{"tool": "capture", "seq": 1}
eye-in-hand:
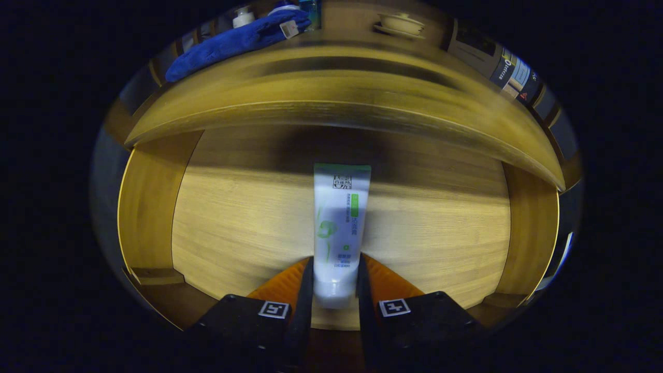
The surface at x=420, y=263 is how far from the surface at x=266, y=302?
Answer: The 3D distance between the surface at x=266, y=302 and the surface at x=420, y=263 comes to 5.9 in.
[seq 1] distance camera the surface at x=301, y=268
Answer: The depth at the surface at x=301, y=268 is 4.8 in.
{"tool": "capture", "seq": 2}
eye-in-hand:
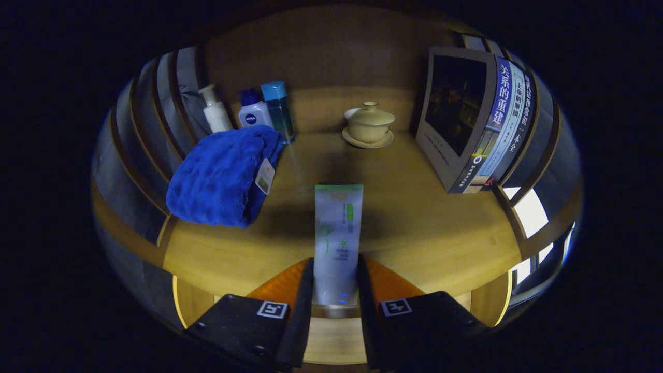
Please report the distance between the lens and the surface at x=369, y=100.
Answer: The camera sees the surface at x=369, y=100 at a depth of 10.8 in.
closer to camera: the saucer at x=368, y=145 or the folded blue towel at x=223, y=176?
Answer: When the saucer at x=368, y=145 and the folded blue towel at x=223, y=176 are compared by distance to the camera, the closer is the folded blue towel.
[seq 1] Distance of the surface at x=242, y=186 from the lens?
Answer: The z-distance from the camera to the surface at x=242, y=186 is 6.6 in.
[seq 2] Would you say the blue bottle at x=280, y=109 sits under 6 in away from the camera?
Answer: No.
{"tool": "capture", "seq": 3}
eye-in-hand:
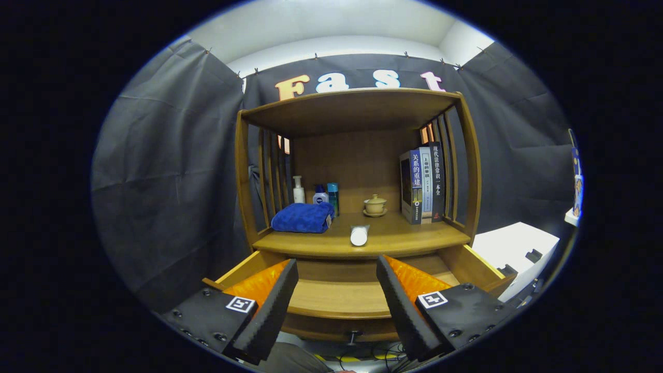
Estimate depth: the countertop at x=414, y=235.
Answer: In this image, the depth of the countertop at x=414, y=235 is roughly 15.3 in.
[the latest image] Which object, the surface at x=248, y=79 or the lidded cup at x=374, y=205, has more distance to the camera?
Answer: Comparing the lidded cup at x=374, y=205 and the surface at x=248, y=79, the more distant object is the surface at x=248, y=79.
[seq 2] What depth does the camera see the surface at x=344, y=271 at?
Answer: Seen from the camera, the surface at x=344, y=271 lies at a depth of 4.5 in.
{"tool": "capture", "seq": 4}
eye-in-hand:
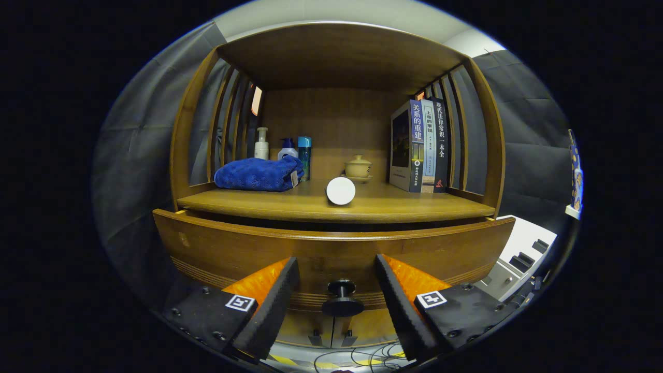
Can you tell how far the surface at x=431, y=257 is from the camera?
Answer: The picture puts the surface at x=431, y=257 at a depth of 5.8 in.
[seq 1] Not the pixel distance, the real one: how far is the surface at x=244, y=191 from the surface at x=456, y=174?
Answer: Measured in 3D, the distance from the surface at x=244, y=191 to the surface at x=456, y=174 is 9.6 in.
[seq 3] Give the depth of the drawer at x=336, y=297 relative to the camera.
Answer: The depth at the drawer at x=336, y=297 is 13.7 in.
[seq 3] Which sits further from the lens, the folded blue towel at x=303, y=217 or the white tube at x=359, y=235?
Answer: Looking at the white tube at x=359, y=235 and the folded blue towel at x=303, y=217, the one further back is the folded blue towel.
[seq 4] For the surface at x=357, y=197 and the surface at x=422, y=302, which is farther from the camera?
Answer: Of the surface at x=357, y=197 and the surface at x=422, y=302, the one farther from the camera is the surface at x=357, y=197.
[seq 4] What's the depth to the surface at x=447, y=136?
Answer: From where the picture was taken, the surface at x=447, y=136 is about 12.8 in away.
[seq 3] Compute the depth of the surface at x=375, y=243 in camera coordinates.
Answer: The camera sees the surface at x=375, y=243 at a depth of 14.6 in.
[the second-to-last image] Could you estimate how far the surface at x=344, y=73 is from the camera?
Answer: The surface at x=344, y=73 sits 32.5 in from the camera.
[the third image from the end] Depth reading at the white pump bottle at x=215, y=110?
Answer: The white pump bottle at x=215, y=110 sits 8.6 in from the camera.
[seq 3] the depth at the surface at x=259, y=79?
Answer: The range from the camera to the surface at x=259, y=79 is 36.8 in.
